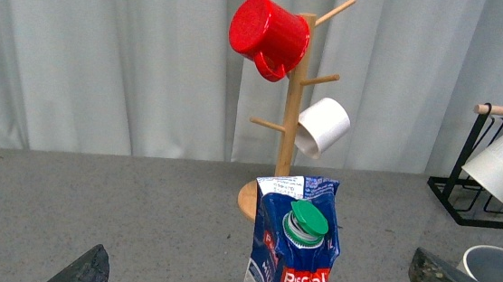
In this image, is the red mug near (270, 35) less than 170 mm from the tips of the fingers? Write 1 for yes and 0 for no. 0
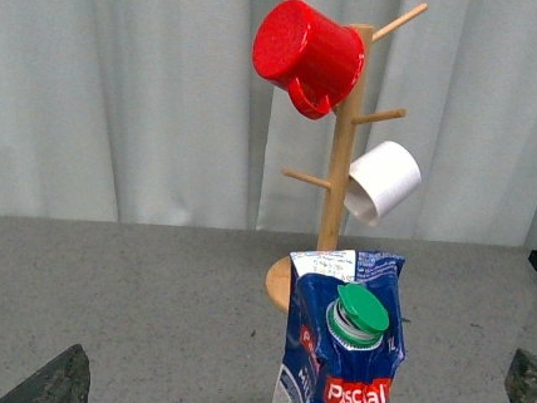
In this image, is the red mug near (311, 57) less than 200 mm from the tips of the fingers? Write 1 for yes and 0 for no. 0
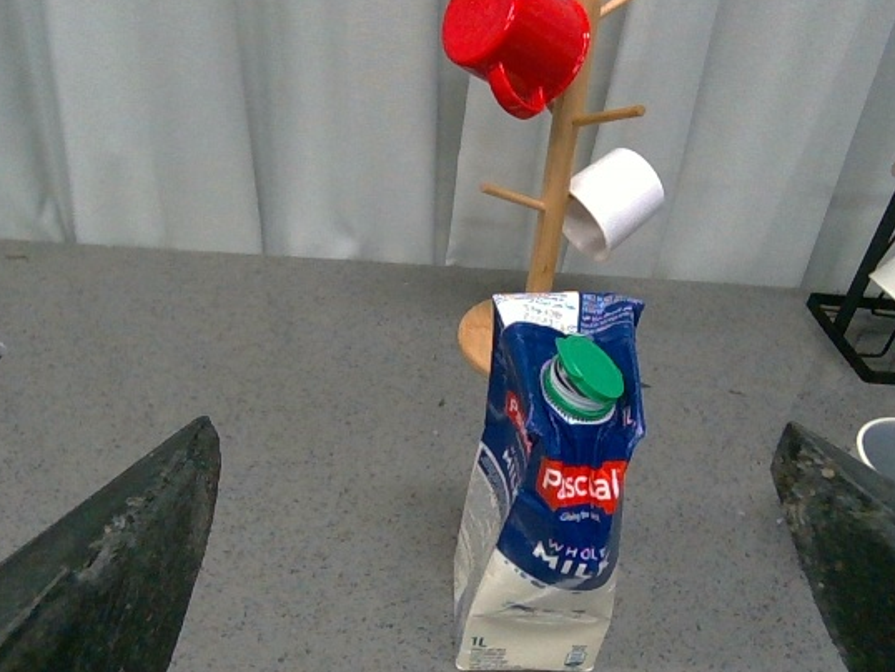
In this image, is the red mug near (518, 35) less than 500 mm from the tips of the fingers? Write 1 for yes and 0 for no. 1
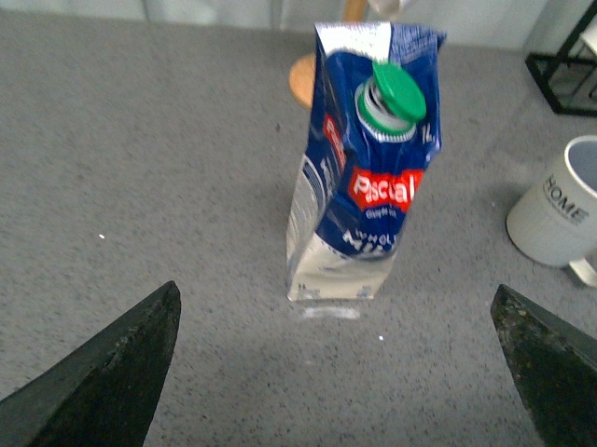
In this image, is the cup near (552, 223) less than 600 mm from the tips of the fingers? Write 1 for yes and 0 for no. 1
